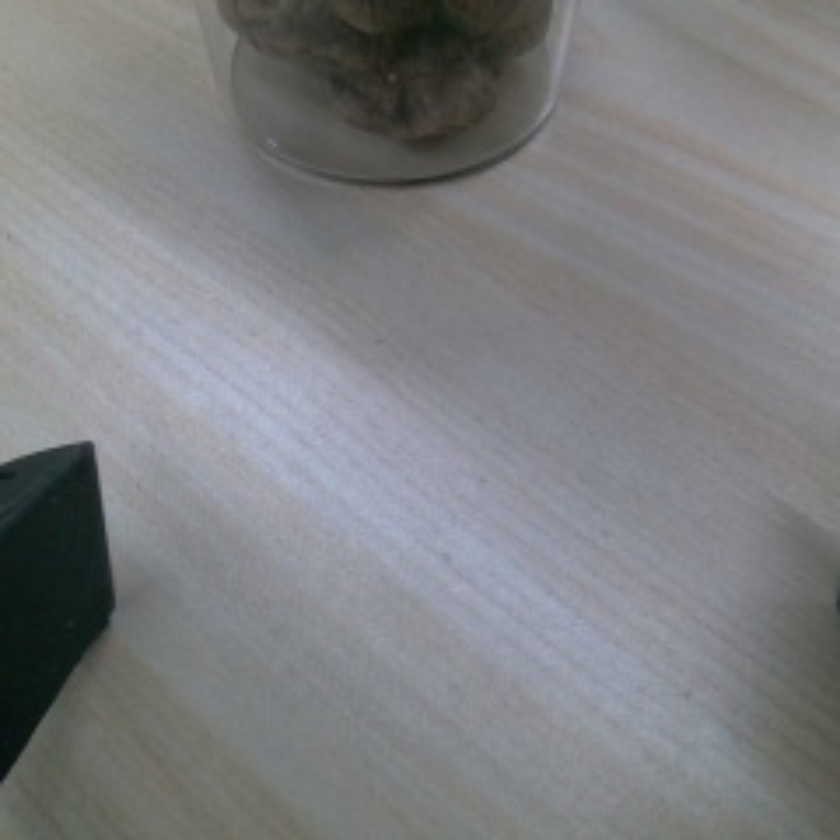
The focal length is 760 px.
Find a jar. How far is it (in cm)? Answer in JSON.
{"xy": [386, 92], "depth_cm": 11.7}
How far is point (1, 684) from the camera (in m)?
0.07
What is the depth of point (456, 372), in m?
0.11
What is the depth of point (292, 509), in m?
0.10
